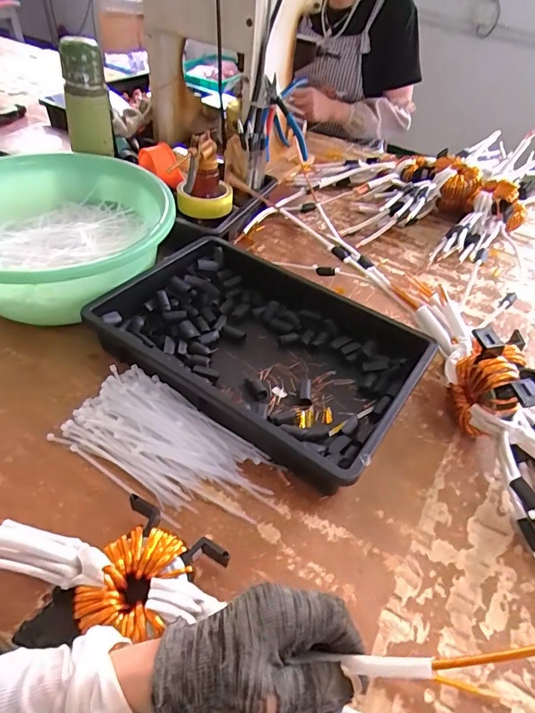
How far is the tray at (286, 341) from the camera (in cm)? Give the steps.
Opposite edges: (95, 299), (368, 464)
Real size ≈ 40.1 cm
Apparent size = √((368 − 95)² + (464 − 299)²) = 319 px
Focal length ≈ 450 px
Depth = focal length × real size / apparent size = 450 × 40.1 / 319 = 56.6 cm
